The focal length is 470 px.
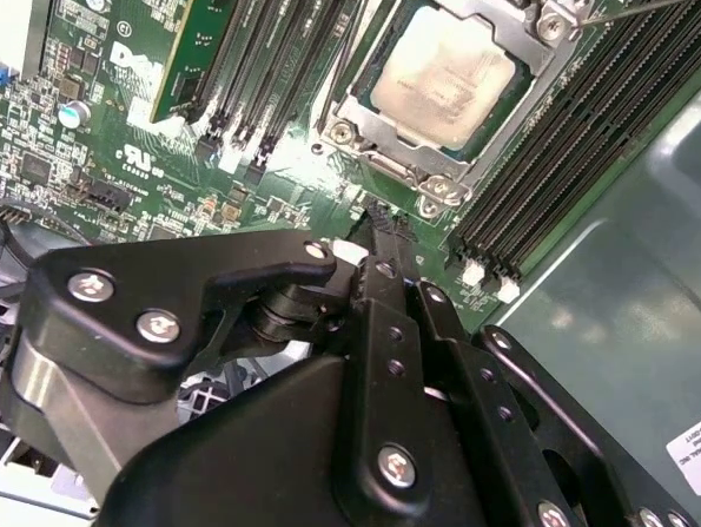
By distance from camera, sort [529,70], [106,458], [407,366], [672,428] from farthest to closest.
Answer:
[529,70], [672,428], [407,366], [106,458]

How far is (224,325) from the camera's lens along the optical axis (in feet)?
0.32

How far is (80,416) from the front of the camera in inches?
2.50

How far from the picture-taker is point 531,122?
18.6cm

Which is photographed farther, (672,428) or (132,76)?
(132,76)

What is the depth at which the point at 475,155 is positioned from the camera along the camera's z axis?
19.0 cm

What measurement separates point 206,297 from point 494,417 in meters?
0.06

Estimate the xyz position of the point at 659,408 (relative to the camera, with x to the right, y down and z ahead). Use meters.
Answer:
(0.097, 0.046, 0.146)

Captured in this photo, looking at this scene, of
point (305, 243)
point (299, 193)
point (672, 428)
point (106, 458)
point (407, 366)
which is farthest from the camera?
point (299, 193)

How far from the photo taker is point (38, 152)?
0.637 ft

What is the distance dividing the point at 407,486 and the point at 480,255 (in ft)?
0.53

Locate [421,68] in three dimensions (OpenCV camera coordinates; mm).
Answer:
(26, -70, 169)

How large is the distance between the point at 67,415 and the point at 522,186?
0.18 metres

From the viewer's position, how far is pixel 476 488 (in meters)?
0.07

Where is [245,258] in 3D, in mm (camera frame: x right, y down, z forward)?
(-22, -1, 96)

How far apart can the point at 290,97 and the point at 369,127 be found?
3.3 cm

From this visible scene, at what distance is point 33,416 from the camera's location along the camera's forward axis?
0.07 meters

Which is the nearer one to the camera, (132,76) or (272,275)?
(272,275)

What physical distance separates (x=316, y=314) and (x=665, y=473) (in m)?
0.12

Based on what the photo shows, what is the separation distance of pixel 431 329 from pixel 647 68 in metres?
0.14

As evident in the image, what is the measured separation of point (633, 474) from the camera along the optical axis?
89mm

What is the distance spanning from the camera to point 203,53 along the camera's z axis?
0.16 metres
